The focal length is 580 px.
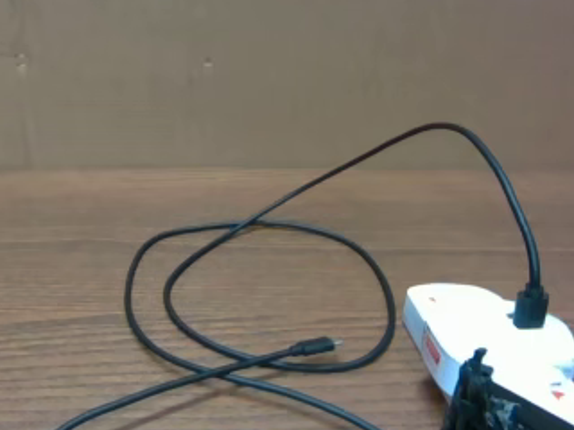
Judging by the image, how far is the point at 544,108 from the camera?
65.7cm

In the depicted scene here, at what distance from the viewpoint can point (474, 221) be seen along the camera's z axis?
560 mm

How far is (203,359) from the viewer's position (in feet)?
1.20

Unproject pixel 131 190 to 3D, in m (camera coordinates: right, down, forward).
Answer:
(-0.155, -0.024, 0.567)

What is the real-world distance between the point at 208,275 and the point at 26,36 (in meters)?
0.31

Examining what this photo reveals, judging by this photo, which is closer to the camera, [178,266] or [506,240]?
[178,266]

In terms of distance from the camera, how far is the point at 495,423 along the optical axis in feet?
0.29

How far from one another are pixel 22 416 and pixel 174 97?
1.211 ft

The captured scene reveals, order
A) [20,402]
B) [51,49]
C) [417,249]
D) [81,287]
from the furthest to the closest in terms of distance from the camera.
1. [51,49]
2. [417,249]
3. [81,287]
4. [20,402]

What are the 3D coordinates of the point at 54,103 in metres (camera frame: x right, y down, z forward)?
(-0.241, -0.117, 0.572)

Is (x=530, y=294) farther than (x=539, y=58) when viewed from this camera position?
No

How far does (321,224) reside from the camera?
1.744ft

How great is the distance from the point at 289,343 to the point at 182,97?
30.8 cm

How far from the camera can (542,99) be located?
0.65 meters

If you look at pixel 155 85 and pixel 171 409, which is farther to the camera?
pixel 155 85

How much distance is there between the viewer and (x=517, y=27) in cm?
61.3

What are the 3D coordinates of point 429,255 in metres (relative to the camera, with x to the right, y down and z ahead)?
(0.111, 0.032, 0.502)

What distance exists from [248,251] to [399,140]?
22.0cm

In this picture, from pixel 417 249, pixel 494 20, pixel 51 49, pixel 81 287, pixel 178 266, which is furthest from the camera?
pixel 494 20

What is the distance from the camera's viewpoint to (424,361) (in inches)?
14.35

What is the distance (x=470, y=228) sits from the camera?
54.5 cm

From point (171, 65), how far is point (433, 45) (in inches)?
10.23

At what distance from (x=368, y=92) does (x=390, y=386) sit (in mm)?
343
